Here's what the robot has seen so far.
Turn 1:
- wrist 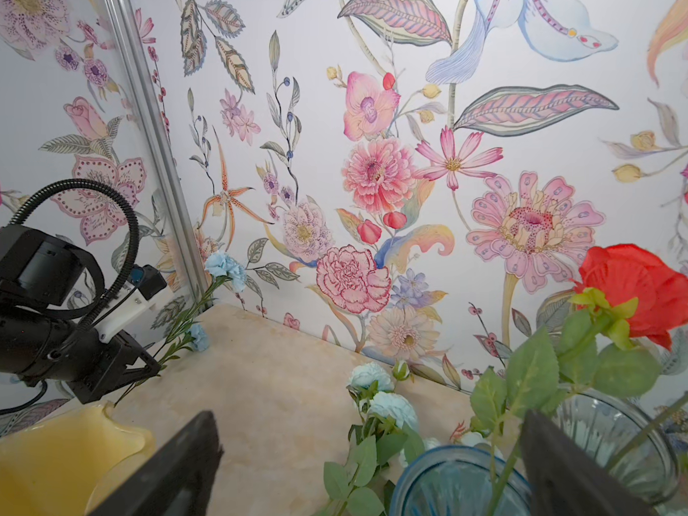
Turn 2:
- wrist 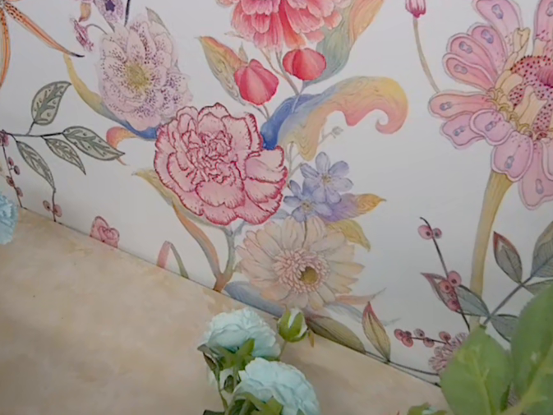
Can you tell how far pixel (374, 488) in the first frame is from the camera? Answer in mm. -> About 430 mm.
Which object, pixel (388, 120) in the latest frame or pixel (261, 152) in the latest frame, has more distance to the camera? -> Pixel (261, 152) in the latest frame.
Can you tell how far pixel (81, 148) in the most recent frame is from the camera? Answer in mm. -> Estimated at 632 mm.
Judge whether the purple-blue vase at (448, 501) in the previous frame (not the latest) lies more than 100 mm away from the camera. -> yes
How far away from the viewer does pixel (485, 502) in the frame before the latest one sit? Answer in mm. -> Maybe 227 mm.
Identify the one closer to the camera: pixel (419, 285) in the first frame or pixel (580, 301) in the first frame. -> Pixel (580, 301) in the first frame is in front.
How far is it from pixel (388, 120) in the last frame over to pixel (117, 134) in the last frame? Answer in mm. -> 302 mm
